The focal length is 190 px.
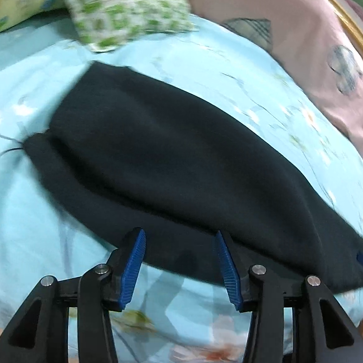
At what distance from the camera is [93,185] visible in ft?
0.41

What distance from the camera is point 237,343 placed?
0.13 meters

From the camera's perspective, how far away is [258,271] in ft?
0.24

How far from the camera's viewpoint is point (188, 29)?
0.38 meters

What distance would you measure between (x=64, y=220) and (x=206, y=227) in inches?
4.24

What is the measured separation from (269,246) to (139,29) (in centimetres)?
39.3

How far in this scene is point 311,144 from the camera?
1.305 ft

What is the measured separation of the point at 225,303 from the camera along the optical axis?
13.8cm

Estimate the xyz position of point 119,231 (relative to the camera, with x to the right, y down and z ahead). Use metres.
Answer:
(-0.042, 0.033, 0.121)

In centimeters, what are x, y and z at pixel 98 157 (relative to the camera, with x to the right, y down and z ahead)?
(-5.6, -1.6, 12.0)

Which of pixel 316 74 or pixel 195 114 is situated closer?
pixel 195 114

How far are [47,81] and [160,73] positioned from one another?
160 millimetres

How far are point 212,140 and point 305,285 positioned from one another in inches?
5.13

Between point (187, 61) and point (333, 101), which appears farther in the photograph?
point (333, 101)

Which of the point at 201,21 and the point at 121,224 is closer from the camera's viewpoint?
the point at 121,224

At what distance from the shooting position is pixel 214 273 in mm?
139

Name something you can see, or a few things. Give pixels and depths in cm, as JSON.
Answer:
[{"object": "pants", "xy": [172, 167], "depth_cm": 14.6}]

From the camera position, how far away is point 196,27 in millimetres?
403
